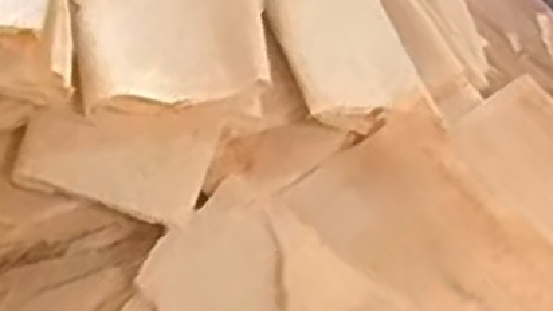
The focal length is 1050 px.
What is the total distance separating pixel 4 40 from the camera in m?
0.61

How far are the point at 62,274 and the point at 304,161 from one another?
179 millimetres

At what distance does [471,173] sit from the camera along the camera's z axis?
2.451 ft

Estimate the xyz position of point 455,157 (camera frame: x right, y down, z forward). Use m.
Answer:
(0.123, 0.001, 0.748)

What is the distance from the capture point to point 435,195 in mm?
729

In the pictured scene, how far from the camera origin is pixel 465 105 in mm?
783

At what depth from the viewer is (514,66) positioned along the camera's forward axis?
88.5 centimetres

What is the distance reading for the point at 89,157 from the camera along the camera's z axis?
0.64 meters

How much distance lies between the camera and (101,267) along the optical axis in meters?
0.69

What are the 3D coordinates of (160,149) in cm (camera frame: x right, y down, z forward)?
(-7.2, -0.4, 65.3)

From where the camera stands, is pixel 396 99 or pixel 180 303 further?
pixel 396 99

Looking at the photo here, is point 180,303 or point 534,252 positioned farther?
point 534,252

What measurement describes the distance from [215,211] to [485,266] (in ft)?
0.60

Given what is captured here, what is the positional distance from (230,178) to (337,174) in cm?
8.2

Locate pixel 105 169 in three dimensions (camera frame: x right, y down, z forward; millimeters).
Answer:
(-105, 9, 641)

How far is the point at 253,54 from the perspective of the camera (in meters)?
0.68

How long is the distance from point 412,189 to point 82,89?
233 millimetres

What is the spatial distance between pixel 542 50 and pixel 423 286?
0.989 feet

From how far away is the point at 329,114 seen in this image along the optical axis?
68.8cm

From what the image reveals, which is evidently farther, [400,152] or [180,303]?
[400,152]
